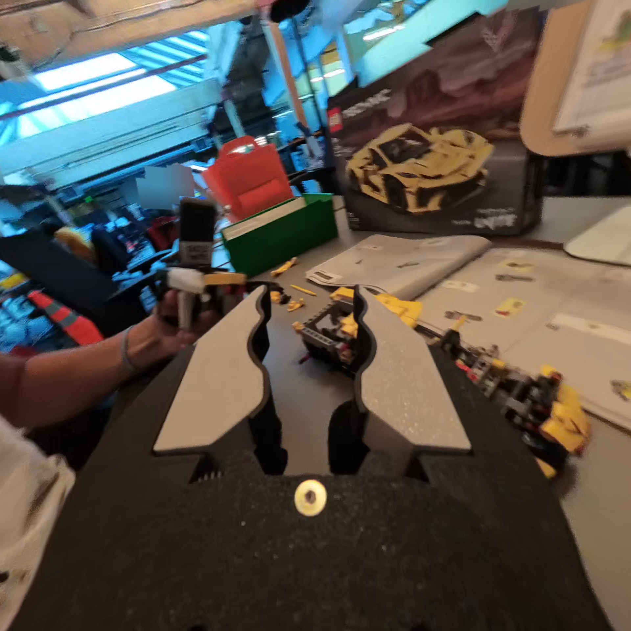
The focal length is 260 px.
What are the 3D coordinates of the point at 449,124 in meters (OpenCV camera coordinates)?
(0.198, -0.283, 0.391)

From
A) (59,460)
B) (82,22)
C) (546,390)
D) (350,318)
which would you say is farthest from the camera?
(82,22)

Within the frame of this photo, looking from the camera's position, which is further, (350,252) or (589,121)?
(350,252)

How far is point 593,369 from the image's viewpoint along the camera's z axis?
0.204 meters

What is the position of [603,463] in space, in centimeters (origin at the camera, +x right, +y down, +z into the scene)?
(17.3, 8.9, 15.9)

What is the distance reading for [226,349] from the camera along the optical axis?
0.091 meters

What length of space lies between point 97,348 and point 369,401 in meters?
0.444

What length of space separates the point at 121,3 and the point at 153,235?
3245 millimetres

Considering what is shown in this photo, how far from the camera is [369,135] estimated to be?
50.5cm

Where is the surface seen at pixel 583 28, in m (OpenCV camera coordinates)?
(0.256, -0.274, 0.253)

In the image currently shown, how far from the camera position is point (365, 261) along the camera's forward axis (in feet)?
1.623

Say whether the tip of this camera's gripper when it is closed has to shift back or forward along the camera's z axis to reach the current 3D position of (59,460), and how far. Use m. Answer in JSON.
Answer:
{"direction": "forward", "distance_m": 0.153}

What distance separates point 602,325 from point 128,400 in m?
0.521

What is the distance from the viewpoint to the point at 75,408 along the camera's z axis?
1.237 ft

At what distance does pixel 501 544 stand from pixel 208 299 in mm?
307

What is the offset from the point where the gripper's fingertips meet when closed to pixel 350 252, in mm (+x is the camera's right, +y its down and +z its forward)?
(75, -117, 405)

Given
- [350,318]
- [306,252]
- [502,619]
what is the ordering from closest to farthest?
[502,619]
[350,318]
[306,252]

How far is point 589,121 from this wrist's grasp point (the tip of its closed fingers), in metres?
0.331

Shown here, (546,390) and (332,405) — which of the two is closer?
(546,390)

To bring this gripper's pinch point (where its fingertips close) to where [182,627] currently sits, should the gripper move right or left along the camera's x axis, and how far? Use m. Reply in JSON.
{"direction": "left", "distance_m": 0.017}

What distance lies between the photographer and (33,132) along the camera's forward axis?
454.8cm

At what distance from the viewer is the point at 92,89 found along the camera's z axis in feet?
14.700

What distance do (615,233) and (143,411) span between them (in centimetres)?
50.0

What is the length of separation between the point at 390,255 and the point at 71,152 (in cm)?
695.8

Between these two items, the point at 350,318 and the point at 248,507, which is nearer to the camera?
the point at 248,507

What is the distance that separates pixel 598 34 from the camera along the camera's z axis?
24.4 centimetres

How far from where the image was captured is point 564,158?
1.697 meters
